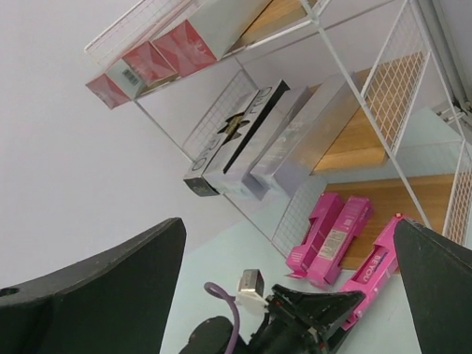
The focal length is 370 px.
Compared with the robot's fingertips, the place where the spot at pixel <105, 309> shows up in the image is lower.
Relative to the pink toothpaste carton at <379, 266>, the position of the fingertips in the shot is higher.
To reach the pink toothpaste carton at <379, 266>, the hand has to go right.
